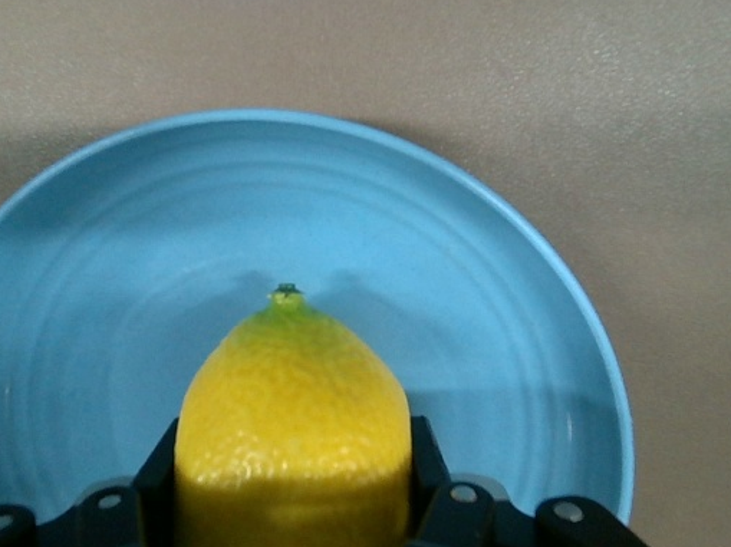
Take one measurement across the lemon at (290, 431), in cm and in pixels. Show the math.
Real span ~ 5.3 cm
Edge pixels: (177, 431), (408, 431)
Span in the image = 408 - 177 = 231 px
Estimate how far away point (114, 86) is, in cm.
16.0
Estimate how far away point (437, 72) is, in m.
0.15
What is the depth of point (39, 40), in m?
0.16
